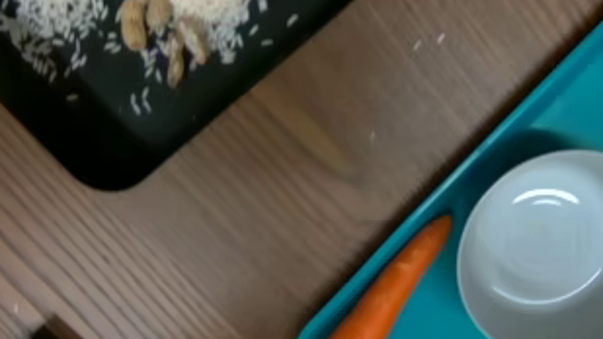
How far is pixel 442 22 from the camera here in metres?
0.351

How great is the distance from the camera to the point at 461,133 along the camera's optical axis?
1.189ft

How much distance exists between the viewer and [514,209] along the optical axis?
0.360 metres

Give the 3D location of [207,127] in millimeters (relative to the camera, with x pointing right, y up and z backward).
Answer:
(-52, 23, -369)

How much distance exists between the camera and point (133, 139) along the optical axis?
0.369 meters

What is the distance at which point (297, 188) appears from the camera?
373 millimetres

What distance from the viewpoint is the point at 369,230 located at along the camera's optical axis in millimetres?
376

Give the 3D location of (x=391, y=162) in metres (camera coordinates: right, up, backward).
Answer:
(0.053, 0.004, -0.367)

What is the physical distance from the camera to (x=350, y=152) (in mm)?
367

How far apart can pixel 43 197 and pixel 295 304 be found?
6.22 inches

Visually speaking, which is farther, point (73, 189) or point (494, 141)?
point (73, 189)

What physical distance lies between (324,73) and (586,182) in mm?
163

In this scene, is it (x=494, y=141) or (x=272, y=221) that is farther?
(x=272, y=221)

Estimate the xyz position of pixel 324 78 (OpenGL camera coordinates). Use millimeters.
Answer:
(14, 51, -360)

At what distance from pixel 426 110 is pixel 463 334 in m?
0.141

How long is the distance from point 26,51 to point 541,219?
0.303 metres

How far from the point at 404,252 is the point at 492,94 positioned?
0.104 meters

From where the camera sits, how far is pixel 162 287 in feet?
1.272

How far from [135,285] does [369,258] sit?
14.1 cm

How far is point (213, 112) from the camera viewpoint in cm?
36.4
